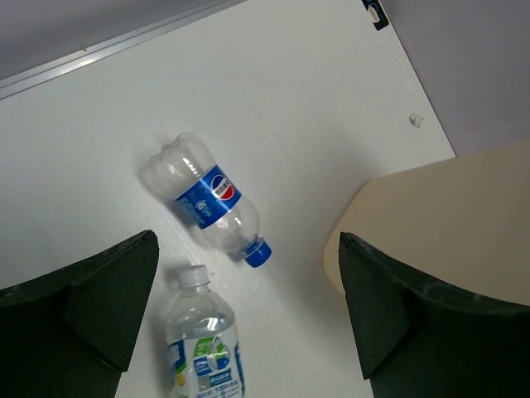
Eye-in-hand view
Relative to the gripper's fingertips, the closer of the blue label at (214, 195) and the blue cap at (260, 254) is the blue label.
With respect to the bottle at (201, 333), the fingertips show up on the right side of the frame.
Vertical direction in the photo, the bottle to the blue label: up.
